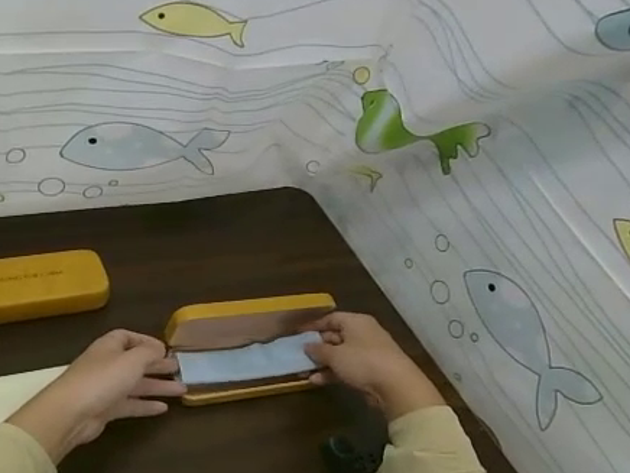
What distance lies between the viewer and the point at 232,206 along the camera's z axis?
2.861 feet

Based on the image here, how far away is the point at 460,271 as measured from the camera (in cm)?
69.3

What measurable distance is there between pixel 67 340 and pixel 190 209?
0.951 ft

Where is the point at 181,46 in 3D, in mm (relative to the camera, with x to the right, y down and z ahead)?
(-117, -184, 596)

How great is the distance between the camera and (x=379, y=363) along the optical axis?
0.56 metres

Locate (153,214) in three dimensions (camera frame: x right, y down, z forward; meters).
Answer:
(-0.201, -0.032, 0.825)

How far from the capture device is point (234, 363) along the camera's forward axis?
62.0cm

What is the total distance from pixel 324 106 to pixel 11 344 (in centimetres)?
42.6

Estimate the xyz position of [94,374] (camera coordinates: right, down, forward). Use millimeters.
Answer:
(-160, 111, 463)

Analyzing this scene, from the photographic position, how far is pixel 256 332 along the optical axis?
65.8 cm

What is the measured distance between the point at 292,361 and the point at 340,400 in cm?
7.0

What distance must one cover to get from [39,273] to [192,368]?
0.18 meters

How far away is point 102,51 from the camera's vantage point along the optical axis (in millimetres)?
571

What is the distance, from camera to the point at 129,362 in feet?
1.61

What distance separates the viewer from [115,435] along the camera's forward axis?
558 mm

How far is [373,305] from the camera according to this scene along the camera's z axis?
775 mm
